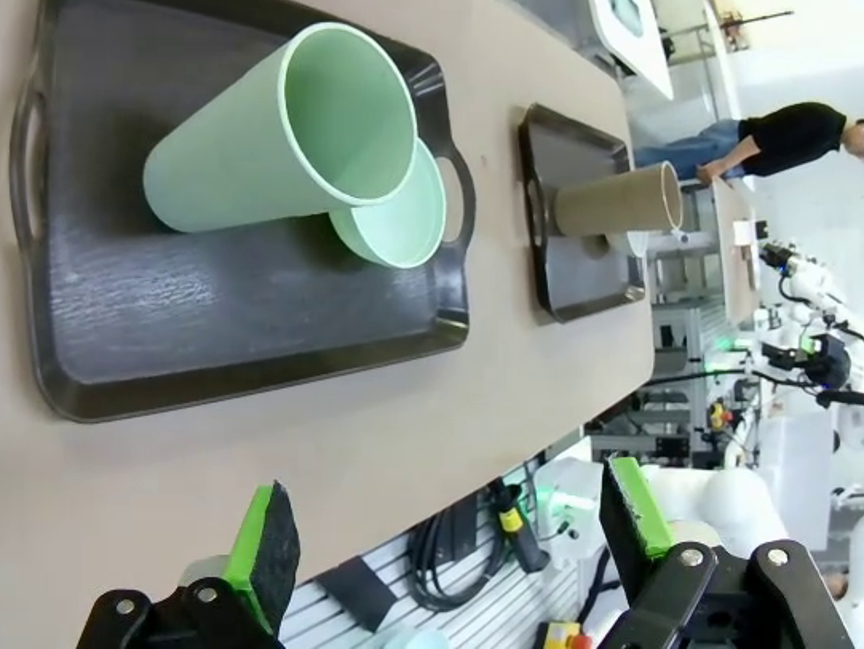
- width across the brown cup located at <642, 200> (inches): 3
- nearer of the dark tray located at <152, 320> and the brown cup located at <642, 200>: dark tray
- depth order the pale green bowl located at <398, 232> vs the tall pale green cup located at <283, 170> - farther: pale green bowl
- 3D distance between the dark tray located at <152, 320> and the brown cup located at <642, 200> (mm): 570
